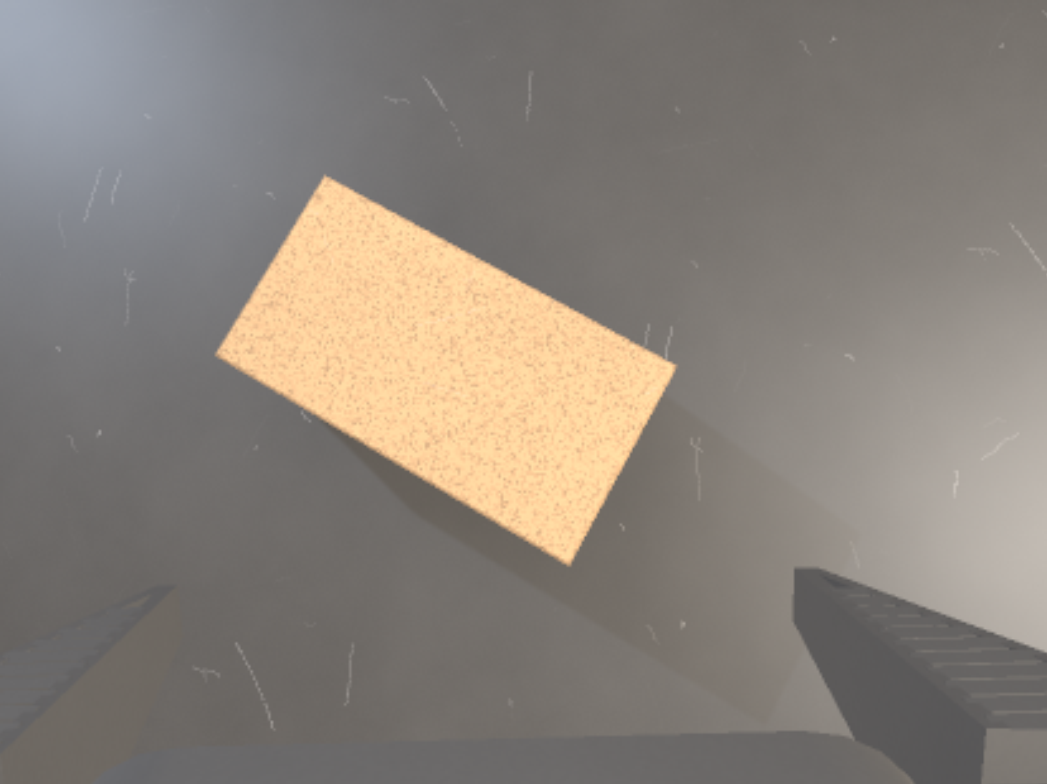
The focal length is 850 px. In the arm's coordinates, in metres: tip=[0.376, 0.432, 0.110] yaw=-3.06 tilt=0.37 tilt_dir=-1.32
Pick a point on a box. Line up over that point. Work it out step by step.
Box: pixel (448, 367)
Where the gripper would land: (509, 538)
Gap right in the picture ≈ -0.013 m
Gap up in the picture ≈ 0.050 m
Picture right, in the arm's axes = (cos(yaw), sin(yaw)) = (cos(-3.06), sin(-3.06)) = (-0.997, -0.082)
Picture up, in the arm's axes = (-sin(yaw), cos(yaw)) = (0.082, -0.997)
Move = gap right × picture right + gap up × picture up = -0.013 × (-0.997, -0.082) + 0.050 × (0.082, -0.997) = (0.017, -0.049) m
New position = tip + move = (0.376, 0.432) + (0.017, -0.049) = (0.393, 0.383) m
Distance to move = √(0.017² + (-0.049)²) = 0.052 m
Already lined up (within 0.02 m)? 0.052 ≥ 0.02, so no
